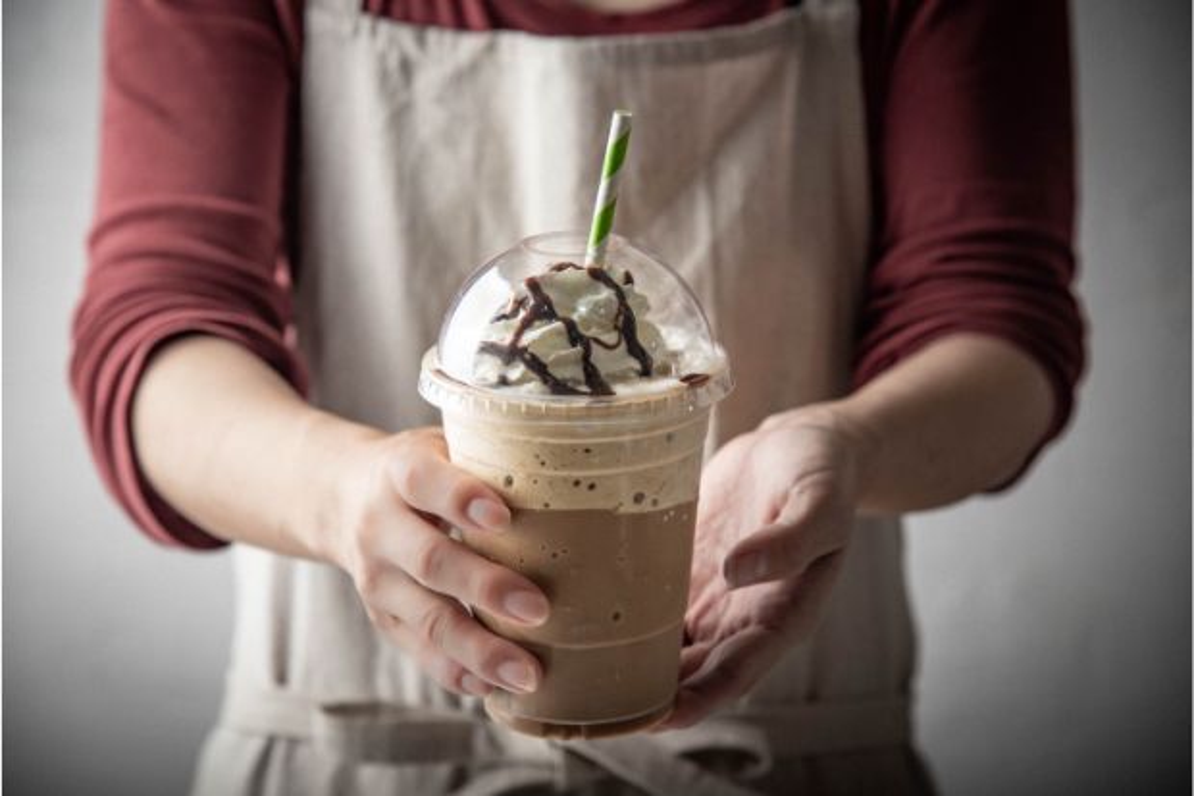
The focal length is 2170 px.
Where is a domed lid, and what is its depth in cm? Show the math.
Pixel: (578, 326)
Edges: (443, 322), (721, 349)
Span in pixels = √((721 - 443)² + (349 - 322)²) = 279 px
True span ≈ 9.0 cm
Depth = focal length × true span / span in pixels = 2170 × 9.0 / 279 = 70.0 cm
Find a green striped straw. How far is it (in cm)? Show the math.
Pixel: (609, 187)
Edges: (594, 265), (622, 110)
Span in pixels = √((622 - 594)² + (265 - 110)²) = 158 px
True span ≈ 4.9 cm
Depth = focal length × true span / span in pixels = 2170 × 4.9 / 158 = 67.3 cm
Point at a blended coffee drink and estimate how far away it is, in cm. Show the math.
Pixel: (586, 465)
Edges: (563, 234), (609, 731)
Span in pixels = √((609 - 563)² + (731 - 234)²) = 499 px
True span ≈ 16.0 cm
Depth = focal length × true span / span in pixels = 2170 × 16.0 / 499 = 69.6 cm
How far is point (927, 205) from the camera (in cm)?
88.9
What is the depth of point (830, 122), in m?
0.902
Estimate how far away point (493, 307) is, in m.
0.706
